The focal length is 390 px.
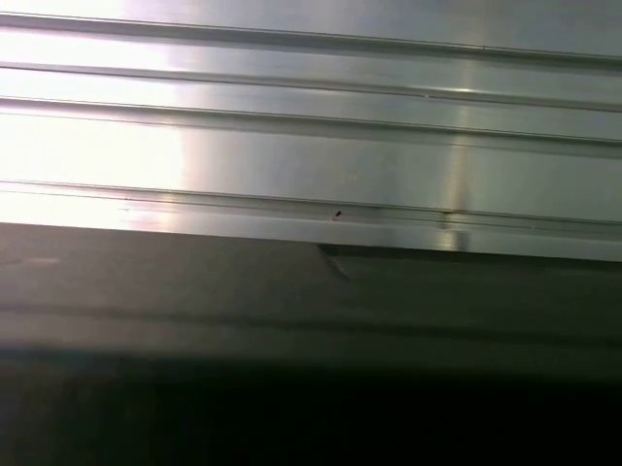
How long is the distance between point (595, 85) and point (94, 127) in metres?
0.25

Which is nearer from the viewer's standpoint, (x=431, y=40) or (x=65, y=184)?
(x=431, y=40)

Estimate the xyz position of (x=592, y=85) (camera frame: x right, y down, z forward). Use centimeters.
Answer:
(14.0, -7.6, 18.8)

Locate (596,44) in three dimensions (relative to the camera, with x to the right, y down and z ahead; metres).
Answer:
(0.135, -0.092, 0.180)

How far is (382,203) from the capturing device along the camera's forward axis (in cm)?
21.2

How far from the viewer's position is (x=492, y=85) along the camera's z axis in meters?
0.19

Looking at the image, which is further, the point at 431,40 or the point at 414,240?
the point at 414,240

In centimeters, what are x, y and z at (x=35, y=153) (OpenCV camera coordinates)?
(-14.2, -4.4, 19.7)

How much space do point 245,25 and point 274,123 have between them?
4.7 centimetres

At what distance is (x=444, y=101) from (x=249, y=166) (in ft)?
0.34

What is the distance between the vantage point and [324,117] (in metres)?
0.19

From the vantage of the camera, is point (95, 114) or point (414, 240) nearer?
point (95, 114)

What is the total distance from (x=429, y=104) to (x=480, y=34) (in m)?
0.04

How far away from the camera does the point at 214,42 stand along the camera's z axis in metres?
0.18

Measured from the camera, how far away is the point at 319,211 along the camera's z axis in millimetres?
210

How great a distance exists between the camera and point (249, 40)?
0.18 metres

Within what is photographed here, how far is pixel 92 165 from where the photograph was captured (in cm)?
19.8

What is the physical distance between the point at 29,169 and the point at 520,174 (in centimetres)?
26.2

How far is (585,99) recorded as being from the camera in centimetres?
19.0

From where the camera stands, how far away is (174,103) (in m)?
0.19
